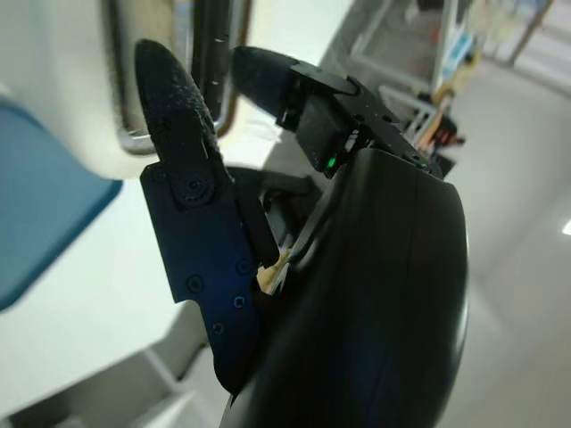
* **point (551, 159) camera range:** 340 centimetres
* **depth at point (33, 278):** 35 centimetres
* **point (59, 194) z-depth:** 31 centimetres
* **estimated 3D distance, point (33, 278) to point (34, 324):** 10 centimetres
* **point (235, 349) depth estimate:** 7 centimetres
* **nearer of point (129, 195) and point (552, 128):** point (129, 195)
